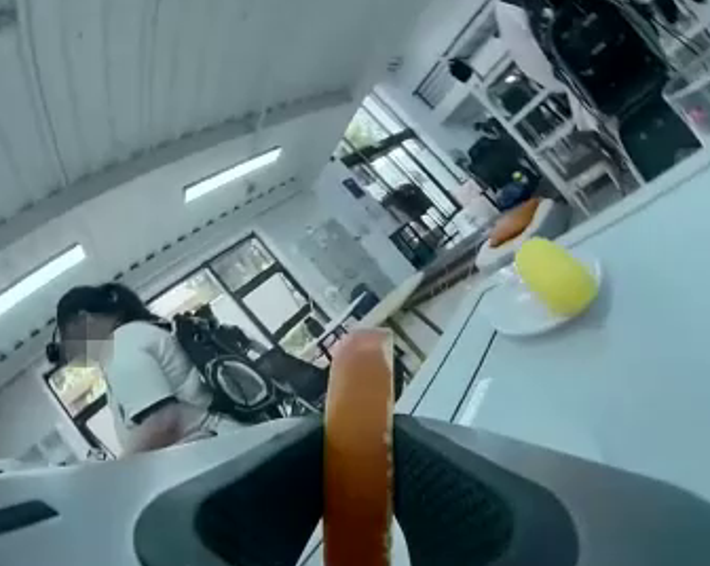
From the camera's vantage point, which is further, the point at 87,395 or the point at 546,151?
the point at 87,395

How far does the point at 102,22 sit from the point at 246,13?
103.9 cm

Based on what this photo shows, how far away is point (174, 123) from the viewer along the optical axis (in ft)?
7.45

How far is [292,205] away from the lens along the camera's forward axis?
4.76 metres

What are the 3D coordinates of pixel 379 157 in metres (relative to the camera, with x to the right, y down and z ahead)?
(0.413, -2.130, 5.118)

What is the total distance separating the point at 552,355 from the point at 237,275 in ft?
15.49

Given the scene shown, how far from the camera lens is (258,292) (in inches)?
183.23

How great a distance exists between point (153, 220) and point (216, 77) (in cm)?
180.5

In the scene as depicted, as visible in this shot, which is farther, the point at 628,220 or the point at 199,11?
the point at 199,11

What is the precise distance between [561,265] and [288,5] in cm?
285.2

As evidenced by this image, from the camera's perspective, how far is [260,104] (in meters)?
2.89

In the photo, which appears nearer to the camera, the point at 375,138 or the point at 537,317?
the point at 537,317

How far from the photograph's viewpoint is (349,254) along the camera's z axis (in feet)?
15.72

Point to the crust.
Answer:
(360,412)

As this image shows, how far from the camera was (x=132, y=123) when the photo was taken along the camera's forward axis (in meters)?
1.93

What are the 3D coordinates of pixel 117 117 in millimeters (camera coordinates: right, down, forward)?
(-1701, -1154, 1779)

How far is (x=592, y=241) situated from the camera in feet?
1.07

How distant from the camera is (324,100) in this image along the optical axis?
3.53 meters
